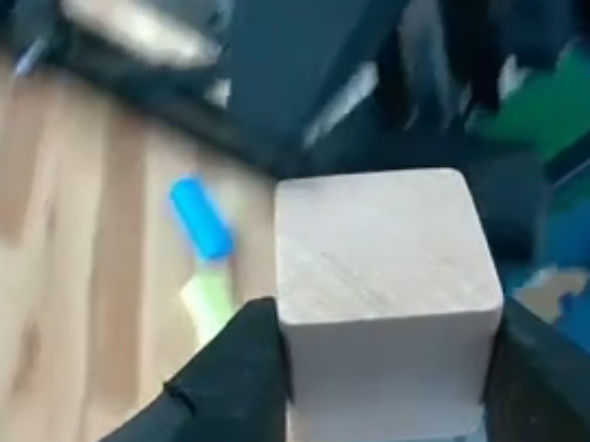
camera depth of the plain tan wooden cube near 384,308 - 9.3 cm
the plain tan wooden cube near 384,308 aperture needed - 3.0 cm
